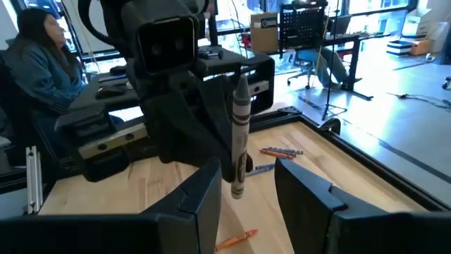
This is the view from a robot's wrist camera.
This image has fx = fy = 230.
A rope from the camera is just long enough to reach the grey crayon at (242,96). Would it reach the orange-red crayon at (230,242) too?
No
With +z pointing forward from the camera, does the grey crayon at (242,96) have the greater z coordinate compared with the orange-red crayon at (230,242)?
No
